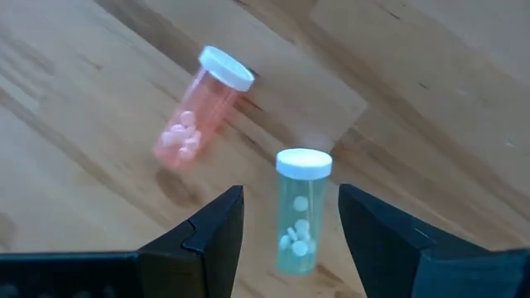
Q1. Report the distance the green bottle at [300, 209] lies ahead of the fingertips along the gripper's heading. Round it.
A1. 1 in

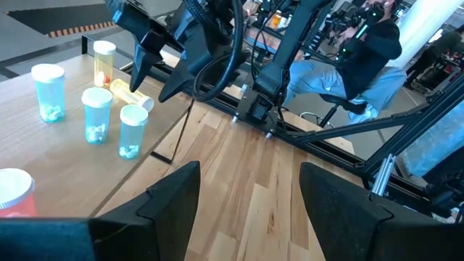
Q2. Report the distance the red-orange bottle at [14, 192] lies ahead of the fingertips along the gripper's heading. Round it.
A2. 1 in

